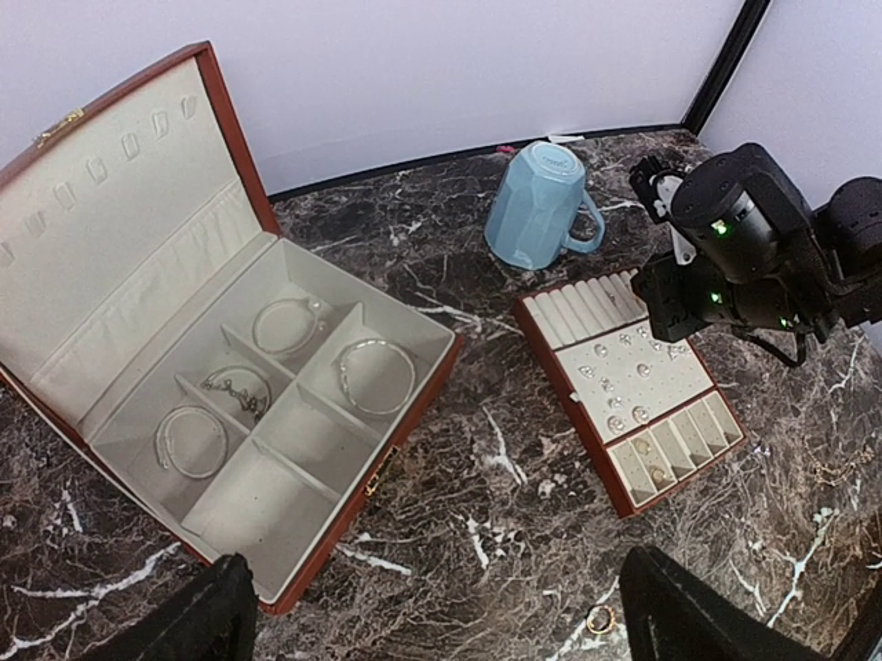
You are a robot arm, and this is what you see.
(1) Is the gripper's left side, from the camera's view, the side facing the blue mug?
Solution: No
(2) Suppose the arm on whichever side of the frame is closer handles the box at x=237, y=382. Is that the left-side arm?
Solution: Yes
